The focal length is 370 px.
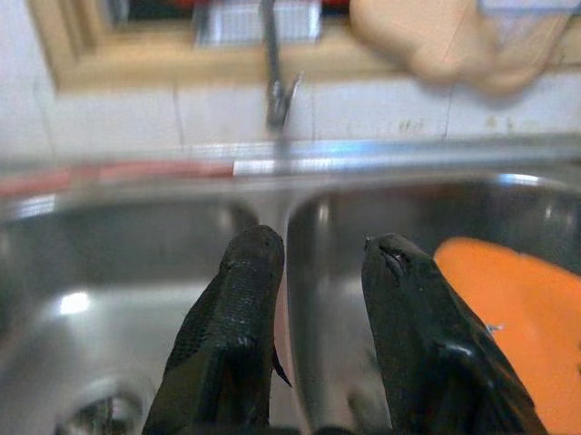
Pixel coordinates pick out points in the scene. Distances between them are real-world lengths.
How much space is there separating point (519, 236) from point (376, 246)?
16.99 inches

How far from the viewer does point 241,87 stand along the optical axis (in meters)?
0.486

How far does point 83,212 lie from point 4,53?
0.236 meters

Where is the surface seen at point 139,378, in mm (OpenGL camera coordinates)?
(-170, -176, -407)

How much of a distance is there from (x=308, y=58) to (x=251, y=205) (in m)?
0.216

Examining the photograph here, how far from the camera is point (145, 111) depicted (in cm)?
50.2

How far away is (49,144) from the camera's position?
1.704 feet

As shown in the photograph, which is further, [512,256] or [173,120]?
[173,120]

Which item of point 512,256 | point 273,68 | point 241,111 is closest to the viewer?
point 512,256

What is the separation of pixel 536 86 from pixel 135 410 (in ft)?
2.049

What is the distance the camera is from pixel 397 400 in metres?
0.071

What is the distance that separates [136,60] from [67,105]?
0.386ft

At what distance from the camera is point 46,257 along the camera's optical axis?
1.494 ft

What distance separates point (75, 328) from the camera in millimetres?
455

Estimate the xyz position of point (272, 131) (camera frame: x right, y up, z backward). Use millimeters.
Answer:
(-26, 124, -505)

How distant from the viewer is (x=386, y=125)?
0.500m

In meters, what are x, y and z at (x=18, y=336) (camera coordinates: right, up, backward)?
(-0.325, -0.137, -0.433)

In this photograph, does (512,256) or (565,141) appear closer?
(512,256)

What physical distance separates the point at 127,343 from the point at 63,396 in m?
0.080

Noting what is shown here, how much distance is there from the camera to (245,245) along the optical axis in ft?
0.275

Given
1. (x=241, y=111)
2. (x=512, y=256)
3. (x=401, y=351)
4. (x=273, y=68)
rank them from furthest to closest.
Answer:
(x=241, y=111)
(x=273, y=68)
(x=512, y=256)
(x=401, y=351)

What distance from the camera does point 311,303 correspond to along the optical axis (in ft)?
1.398
